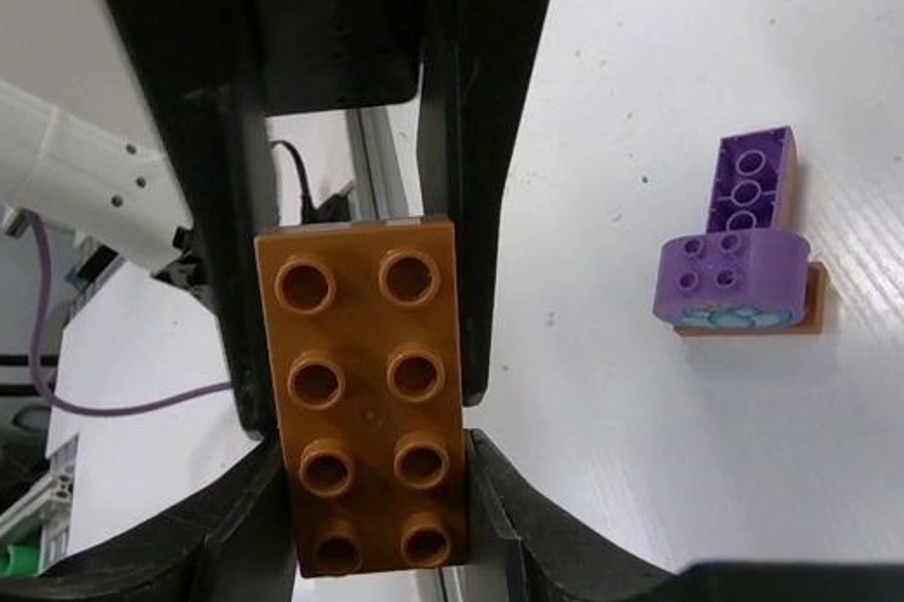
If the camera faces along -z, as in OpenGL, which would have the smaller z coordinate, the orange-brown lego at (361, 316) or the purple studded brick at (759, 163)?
The purple studded brick

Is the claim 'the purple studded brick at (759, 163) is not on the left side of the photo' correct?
Yes

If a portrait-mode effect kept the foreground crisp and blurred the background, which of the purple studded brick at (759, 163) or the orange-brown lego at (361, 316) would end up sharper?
The orange-brown lego

